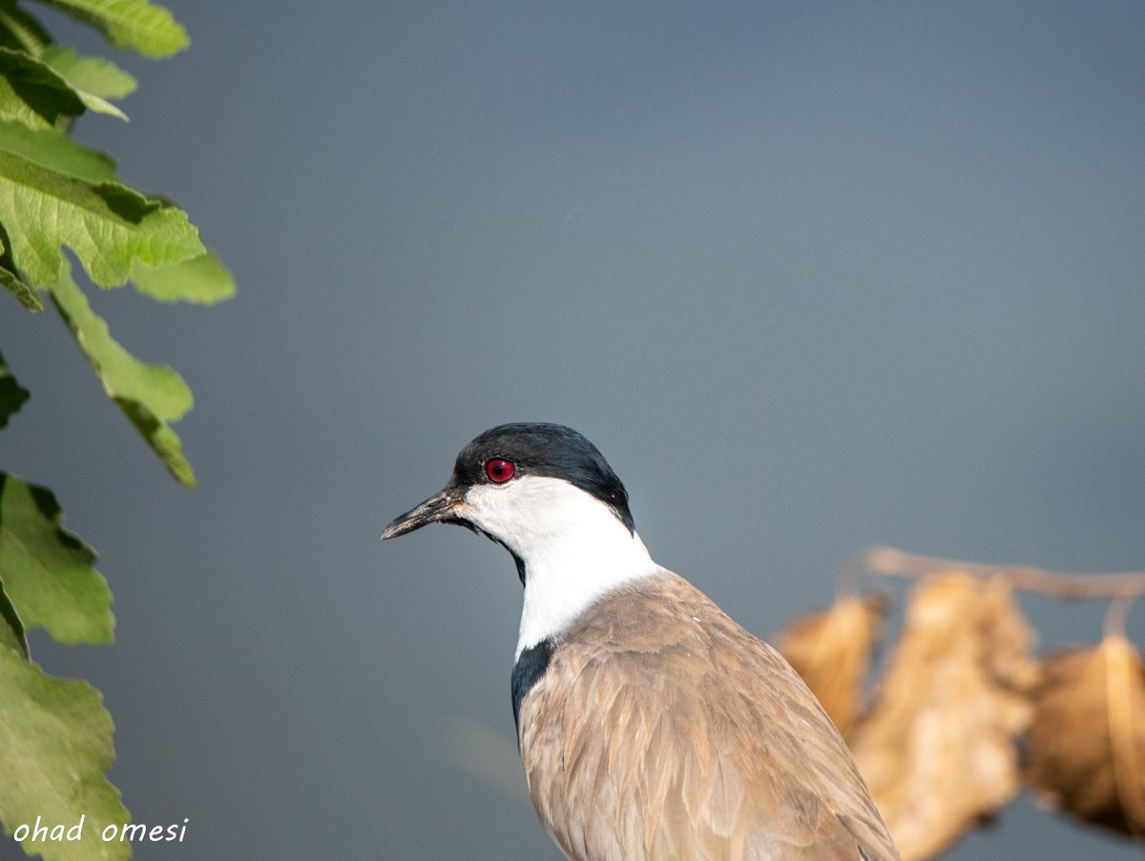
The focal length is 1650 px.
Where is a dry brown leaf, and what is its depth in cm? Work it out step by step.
Pixel: (835, 653)
Opposite edges: (835, 725), (843, 598)
Span in pixels = √((843 − 835)² + (725 − 598)²) = 127 px
Actual span ≈ 4.6 cm
Distance from the camera = focal length × actual span / span in pixels = 1650 × 4.6 / 127 = 59.8 cm
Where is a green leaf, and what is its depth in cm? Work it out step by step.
Pixel: (130, 378)
Opposite edges: (56, 281), (194, 485)
Span in pixels = √((194 − 56)² + (485 − 281)²) = 246 px
Actual span ≈ 5.7 cm
Distance from the camera = focal length × actual span / span in pixels = 1650 × 5.7 / 246 = 38.2 cm
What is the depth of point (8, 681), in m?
0.342
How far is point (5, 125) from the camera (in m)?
0.334
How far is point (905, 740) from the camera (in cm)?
60.5
